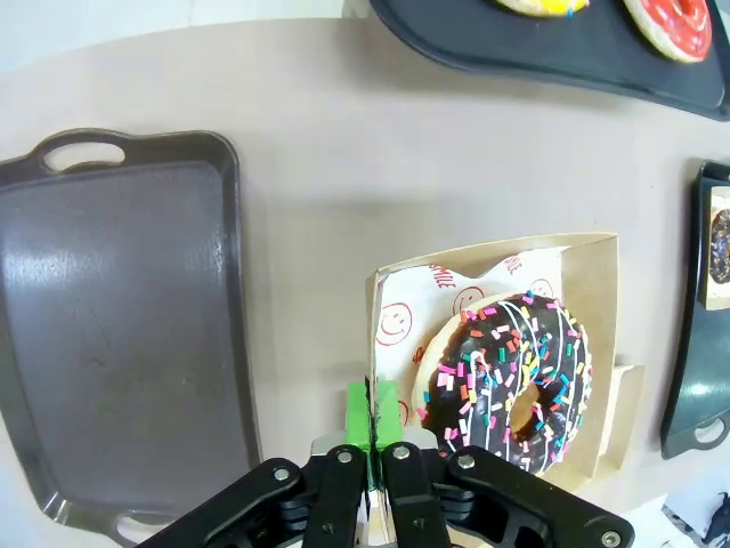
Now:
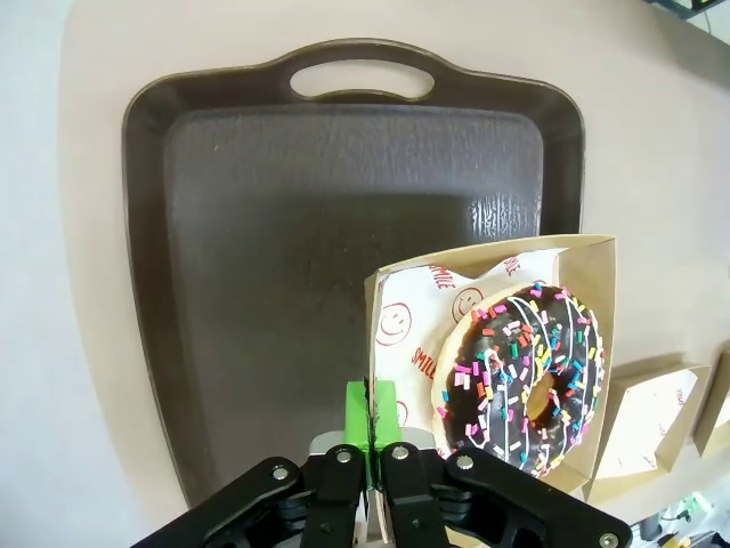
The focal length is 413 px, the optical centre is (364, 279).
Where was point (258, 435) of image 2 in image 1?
[54, 415]
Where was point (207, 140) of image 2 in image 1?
[12, 205]
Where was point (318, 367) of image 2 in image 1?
[79, 364]
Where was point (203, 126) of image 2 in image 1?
[10, 195]
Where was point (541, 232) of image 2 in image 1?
[224, 258]
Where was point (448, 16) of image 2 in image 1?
[150, 91]
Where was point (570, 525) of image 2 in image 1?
on the gripper
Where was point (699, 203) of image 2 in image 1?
[447, 214]
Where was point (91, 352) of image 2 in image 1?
out of view
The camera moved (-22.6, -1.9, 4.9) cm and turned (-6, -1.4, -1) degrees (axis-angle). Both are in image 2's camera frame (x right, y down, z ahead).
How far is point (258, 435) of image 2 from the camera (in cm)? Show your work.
In image 1: (54, 415)
Lens distortion: too large to triangulate
Depth ≈ 28.8 cm
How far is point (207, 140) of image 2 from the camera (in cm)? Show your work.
In image 1: (12, 205)
Lens distortion: too large to triangulate
Depth ≈ 23.2 cm
